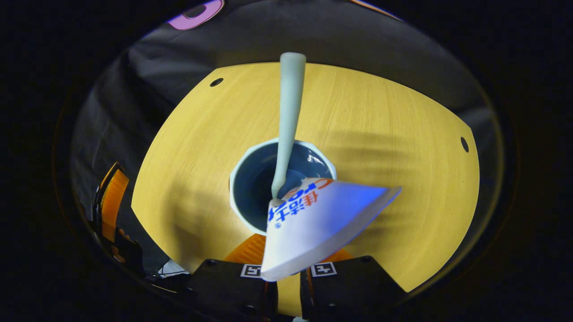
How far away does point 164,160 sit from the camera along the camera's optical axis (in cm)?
26.6

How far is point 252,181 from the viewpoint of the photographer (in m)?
0.127

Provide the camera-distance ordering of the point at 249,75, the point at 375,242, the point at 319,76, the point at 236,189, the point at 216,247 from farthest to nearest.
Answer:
the point at 249,75 > the point at 319,76 > the point at 216,247 > the point at 375,242 > the point at 236,189

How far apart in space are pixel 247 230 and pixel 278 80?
0.358 m

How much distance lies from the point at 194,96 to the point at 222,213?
0.421 m

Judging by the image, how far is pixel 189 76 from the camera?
0.404 meters

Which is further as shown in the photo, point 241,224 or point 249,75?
point 249,75

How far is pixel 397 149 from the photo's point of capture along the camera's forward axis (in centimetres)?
18.5

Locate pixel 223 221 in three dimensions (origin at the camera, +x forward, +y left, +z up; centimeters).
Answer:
(19.6, 10.1, -10.2)

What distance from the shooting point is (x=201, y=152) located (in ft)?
0.815

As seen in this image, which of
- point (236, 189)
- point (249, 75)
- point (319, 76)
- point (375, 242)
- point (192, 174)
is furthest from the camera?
point (249, 75)

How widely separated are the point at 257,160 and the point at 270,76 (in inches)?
12.32

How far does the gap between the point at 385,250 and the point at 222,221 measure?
0.845 feet

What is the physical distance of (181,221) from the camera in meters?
0.206

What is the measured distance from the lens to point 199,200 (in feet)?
0.704

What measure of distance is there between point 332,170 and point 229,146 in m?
0.198

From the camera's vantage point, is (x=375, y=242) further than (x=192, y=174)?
No

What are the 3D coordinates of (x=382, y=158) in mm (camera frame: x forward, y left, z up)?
(186, -148, 11)

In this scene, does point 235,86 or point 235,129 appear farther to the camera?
point 235,86

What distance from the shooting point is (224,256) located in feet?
0.569

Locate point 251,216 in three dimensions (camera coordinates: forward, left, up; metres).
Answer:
(0.109, 0.030, -0.049)

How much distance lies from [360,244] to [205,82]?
65.3cm

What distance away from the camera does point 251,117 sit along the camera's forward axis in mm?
256
